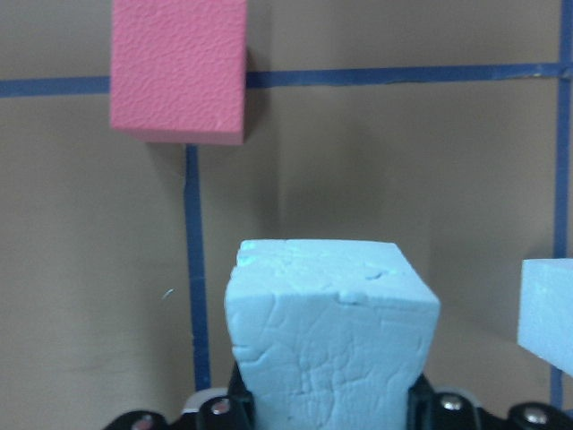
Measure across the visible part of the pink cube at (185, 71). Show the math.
True size ≈ 6.2 cm
Endpoints: (110, 70), (245, 72)
Apparent size = √((245 − 110)² + (72 − 70)²) = 135 px
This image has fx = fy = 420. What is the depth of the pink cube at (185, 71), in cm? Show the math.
Distance from the camera = focal length × true size / apparent size = 420 × 6.2 / 135 = 19.3 cm
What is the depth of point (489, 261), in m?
0.278
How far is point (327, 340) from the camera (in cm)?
11.8
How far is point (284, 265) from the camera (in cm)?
13.2
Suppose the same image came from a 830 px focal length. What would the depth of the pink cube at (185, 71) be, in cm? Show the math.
Distance from the camera = focal length × true size / apparent size = 830 × 6.2 / 135 = 38.1 cm
